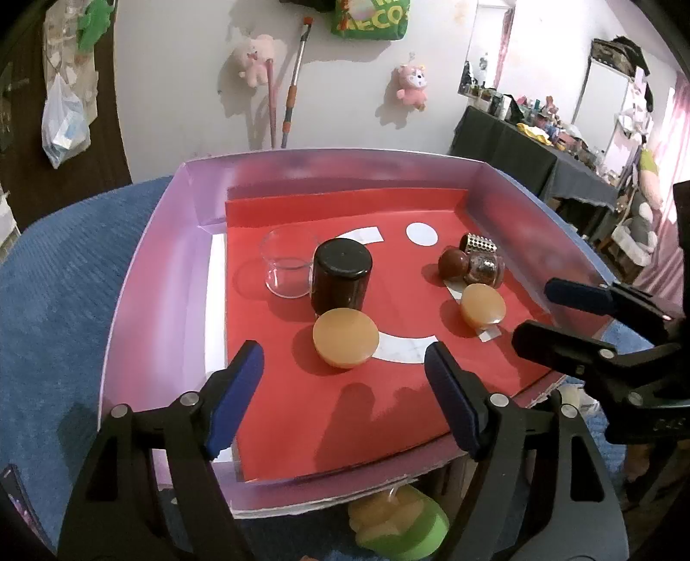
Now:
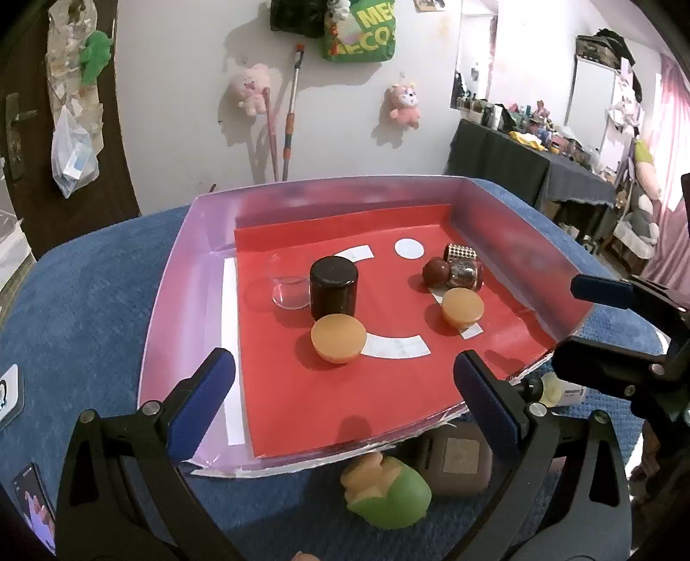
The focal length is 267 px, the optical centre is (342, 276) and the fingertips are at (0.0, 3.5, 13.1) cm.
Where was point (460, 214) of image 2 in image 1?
[476, 202]
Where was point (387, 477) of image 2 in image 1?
[404, 512]
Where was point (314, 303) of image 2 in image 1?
[317, 293]
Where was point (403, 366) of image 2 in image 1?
[418, 372]
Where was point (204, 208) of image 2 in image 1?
[192, 175]
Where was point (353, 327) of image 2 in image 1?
[364, 325]
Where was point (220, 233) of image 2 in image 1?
[209, 205]
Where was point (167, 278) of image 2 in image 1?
[142, 252]
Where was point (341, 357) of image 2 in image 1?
[350, 362]
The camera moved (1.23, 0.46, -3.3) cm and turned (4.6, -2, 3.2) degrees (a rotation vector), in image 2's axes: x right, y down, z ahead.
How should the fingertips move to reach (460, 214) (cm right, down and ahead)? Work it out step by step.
In image 1: (476, 202)
Lens distortion: too large to triangulate
Depth ≈ 31.9 cm
Right of the camera ≈ 15.4 cm
Down from the camera ≈ -8.1 cm
Offset = (right, down, depth) - fingertips = (15.4, -8.1, 31.9) - (0.0, 3.5, 13.1) = (15.4, -11.6, 18.8) cm
Would closing now pinch that exact spot? no
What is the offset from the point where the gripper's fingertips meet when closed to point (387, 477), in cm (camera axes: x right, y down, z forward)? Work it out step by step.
In image 1: (404, 512)
Lens distortion: too large to triangulate
Depth ≈ 9.4 cm
Right of the camera ≈ 2.0 cm
Down from the camera ≈ 9.1 cm
Offset = (right, down, depth) - fingertips = (2.0, 9.1, 9.4) - (0.0, 3.5, 13.1) = (2.0, 5.6, -3.7) cm
Would closing now pinch that exact spot? no
